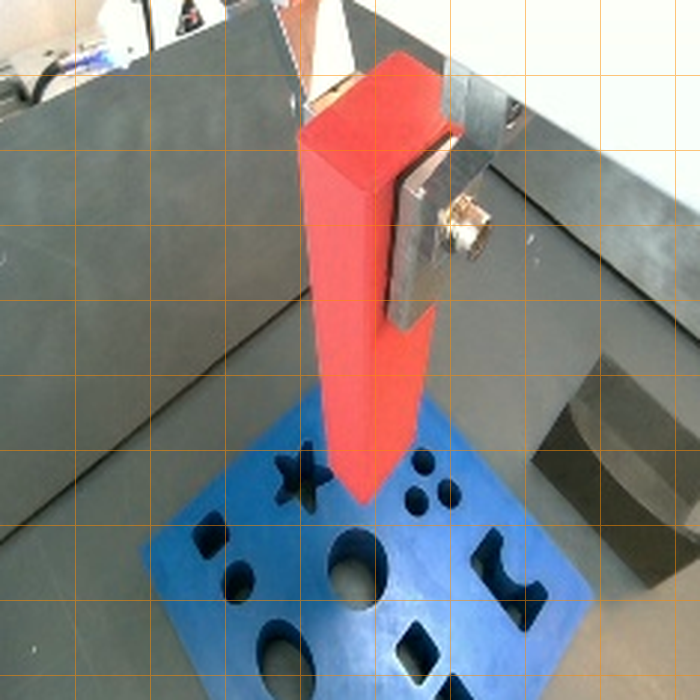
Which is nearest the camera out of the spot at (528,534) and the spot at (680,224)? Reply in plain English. It's the spot at (528,534).
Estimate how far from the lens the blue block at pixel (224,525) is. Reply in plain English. The camera is 341 mm from the blue block at pixel (224,525).
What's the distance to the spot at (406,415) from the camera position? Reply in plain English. Roughly 205 mm from the viewpoint.
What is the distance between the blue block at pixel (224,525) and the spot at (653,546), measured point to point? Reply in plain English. 329 mm or so.
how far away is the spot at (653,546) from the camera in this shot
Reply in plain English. 361 mm from the camera.
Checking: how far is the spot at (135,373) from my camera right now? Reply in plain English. The camera is 400 mm from the spot at (135,373).
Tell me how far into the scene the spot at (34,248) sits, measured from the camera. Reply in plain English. Maybe 358 mm.
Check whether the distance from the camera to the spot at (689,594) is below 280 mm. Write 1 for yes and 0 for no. 0
